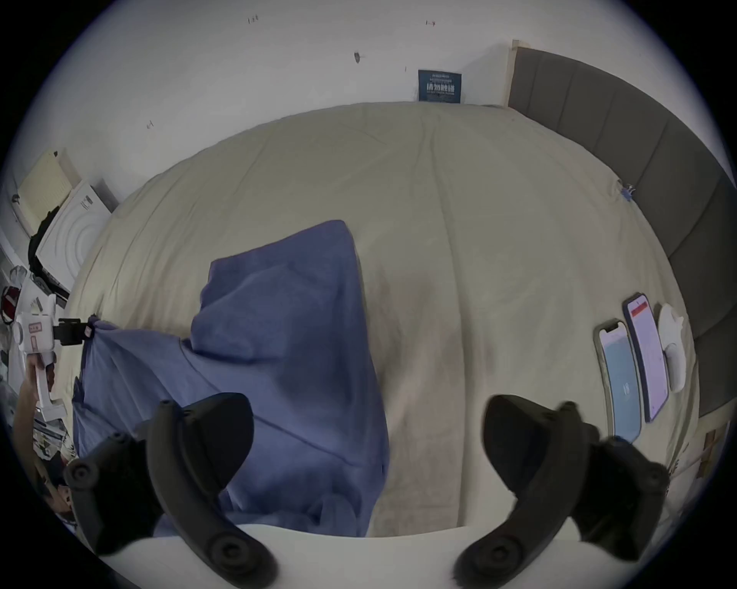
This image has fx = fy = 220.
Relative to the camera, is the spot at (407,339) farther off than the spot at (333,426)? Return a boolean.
true
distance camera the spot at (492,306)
approx. 15.4 centimetres
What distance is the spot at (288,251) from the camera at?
approx. 19.7 centimetres
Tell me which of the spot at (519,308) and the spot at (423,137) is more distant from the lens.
the spot at (423,137)
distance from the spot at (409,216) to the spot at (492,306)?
approx. 11.6 centimetres
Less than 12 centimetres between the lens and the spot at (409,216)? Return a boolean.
false
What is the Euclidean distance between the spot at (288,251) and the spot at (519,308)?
approx. 21.1 centimetres
